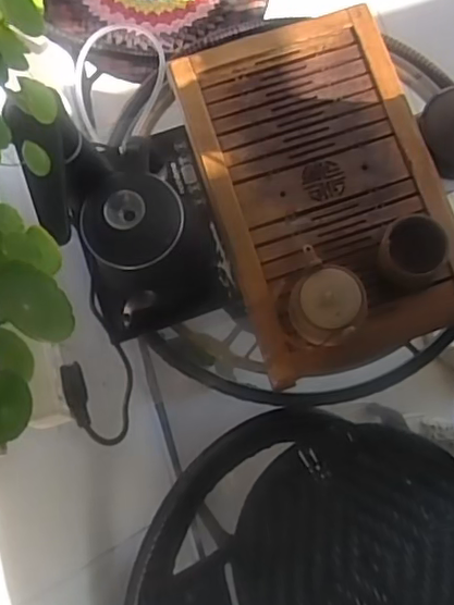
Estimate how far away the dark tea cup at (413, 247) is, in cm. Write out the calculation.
Opposite edges: (413, 214), (413, 288)
Actual size ≈ 9.0 cm
Size in pixels = 288 - 214 = 74 px
Focal length ≈ 610 px
Distance from the camera = focal length * actual size / size in pixels = 610 * 9.0 / 74 = 74.2 cm
